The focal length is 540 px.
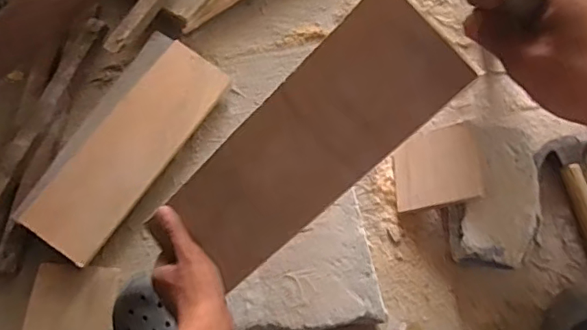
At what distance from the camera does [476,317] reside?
2.474 feet

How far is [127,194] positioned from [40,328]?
208 millimetres

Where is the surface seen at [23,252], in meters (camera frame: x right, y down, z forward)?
(-0.379, 0.123, 0.758)

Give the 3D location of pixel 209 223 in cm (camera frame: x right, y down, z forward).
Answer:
(-8.3, 5.8, 53.4)

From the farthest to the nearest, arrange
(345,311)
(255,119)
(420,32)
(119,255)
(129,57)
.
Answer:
(129,57), (119,255), (345,311), (255,119), (420,32)

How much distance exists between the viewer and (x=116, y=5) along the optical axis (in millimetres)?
908

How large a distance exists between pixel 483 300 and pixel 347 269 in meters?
0.211

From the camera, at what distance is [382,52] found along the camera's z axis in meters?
0.442

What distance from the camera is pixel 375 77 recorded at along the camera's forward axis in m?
0.448

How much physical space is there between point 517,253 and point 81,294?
0.592m

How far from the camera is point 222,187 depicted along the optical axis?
0.519 meters

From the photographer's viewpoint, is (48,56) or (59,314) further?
(48,56)

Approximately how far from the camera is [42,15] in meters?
0.830

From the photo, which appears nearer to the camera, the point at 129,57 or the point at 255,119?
the point at 255,119

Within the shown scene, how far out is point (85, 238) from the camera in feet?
2.434

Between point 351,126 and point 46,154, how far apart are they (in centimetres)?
55.5

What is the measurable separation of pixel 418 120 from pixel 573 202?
48.1 cm

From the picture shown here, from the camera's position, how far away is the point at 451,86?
1.422 ft

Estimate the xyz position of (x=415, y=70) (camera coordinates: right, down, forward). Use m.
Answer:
(0.099, -0.077, 0.436)

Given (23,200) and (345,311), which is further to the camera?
(23,200)

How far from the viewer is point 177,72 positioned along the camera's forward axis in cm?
81.8

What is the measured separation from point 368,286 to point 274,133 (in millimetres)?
306

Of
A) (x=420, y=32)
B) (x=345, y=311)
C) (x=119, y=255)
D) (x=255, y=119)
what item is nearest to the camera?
(x=420, y=32)
